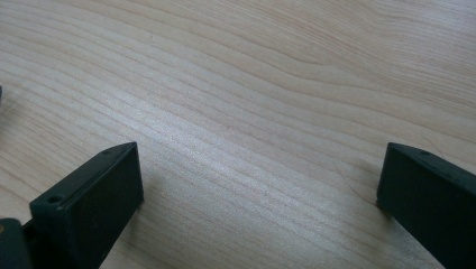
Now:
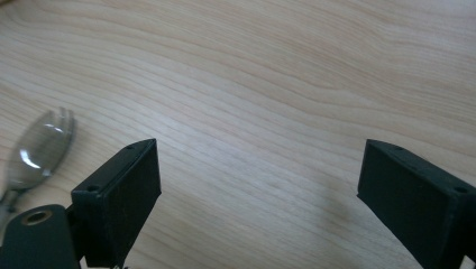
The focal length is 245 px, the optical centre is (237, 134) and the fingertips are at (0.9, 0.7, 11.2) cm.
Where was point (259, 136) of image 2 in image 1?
[229, 114]
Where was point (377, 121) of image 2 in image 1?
[367, 101]
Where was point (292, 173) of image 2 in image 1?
[265, 158]
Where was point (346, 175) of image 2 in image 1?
[330, 162]
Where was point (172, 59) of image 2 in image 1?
[133, 26]
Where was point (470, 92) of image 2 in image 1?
[471, 72]
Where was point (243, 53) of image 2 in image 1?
[216, 21]
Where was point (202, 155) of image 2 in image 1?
[159, 134]
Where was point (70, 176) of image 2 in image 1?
out of view
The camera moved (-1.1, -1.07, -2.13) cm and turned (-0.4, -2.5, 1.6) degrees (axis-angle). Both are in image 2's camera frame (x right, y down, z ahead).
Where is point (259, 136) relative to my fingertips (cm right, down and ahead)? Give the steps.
Match in image 1: (229, 114)
Lens distortion: small
With the camera's turn undone = (229, 114) rotated by (0.4, 2.5, -1.6) degrees = (239, 112)
Disparity in y = 112 - 136 = -24 px
Pixels from centre = 112 - 134 = -22 px
Depth = (focal length × move down - pixels from centre × move ahead) / disparity = (245 × (-1.07) - (-22) × (-2.13)) / (-24) = (-262.15 - 46.86) / (-24) = -309.01 / (-24) = 12.9 cm
Right of the camera = (x - centre x) × depth / focal length = (259 - 237) × 12.9 / 245 = 1.2 cm
Down from the camera = (y - centre y) × depth / focal length = (136 - 134) × 12.9 / 245 = 0.1 cm
Offset = (right, down, depth) - fingertips = (1.2, 0.1, 12.9) - (0.9, 0.7, 11.2) = (0.3, -0.6, 1.7) cm
Between the fingers? no
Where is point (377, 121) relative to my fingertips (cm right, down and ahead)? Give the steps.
Match in image 1: (367, 101)
Lens distortion: small
With the camera's turn undone = (367, 101) rotated by (0.4, 2.5, -1.6) degrees = (380, 95)
Disparity in y = 95 - 121 = -26 px
Pixels from centre = 95 - 134 = -39 px
Depth = (focal length × move down - pixels from centre × move ahead) / disparity = (245 × (-1.07) - (-39) × (-2.13)) / (-26) = (-262.15 - 83.07) / (-26) = -345.22 / (-26) = 13.3 cm
Right of the camera = (x - centre x) × depth / focal length = (377 - 237) × 13.3 / 245 = 7.6 cm
Down from the camera = (y - centre y) × depth / focal length = (121 - 134) × 13.3 / 245 = -0.7 cm
Offset = (right, down, depth) - fingertips = (7.6, -0.7, 13.3) - (0.9, 0.7, 11.2) = (6.7, -1.4, 2.1) cm
Between the fingers? no
